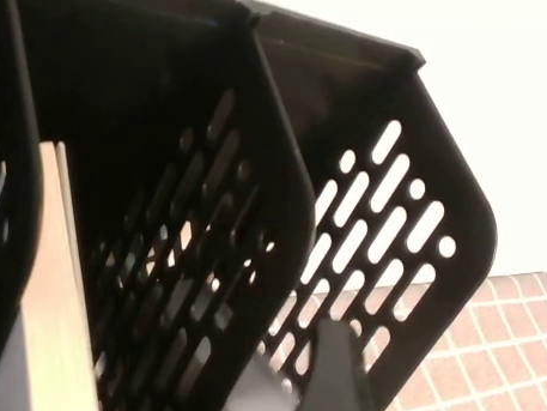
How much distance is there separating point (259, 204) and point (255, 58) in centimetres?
4.6

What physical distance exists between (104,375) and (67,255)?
142 mm

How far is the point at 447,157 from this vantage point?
0.269m

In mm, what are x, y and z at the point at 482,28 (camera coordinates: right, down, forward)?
(88, -75, 311)

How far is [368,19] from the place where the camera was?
10.90 inches

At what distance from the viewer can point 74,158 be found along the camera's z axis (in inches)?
10.38

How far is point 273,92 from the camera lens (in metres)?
0.219

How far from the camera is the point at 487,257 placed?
0.256 meters

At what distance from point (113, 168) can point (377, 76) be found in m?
0.109

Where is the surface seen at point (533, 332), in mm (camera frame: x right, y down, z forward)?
(253, 124, 726)

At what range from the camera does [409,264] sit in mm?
282

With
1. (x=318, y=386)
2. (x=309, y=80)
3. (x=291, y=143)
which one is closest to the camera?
(x=318, y=386)

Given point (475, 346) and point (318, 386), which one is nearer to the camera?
point (318, 386)

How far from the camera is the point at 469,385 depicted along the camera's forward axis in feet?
2.130

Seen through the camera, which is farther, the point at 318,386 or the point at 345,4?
the point at 345,4

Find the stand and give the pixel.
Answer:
[339, 134]

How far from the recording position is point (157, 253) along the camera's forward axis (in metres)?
0.268

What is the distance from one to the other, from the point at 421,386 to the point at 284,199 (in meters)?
0.455
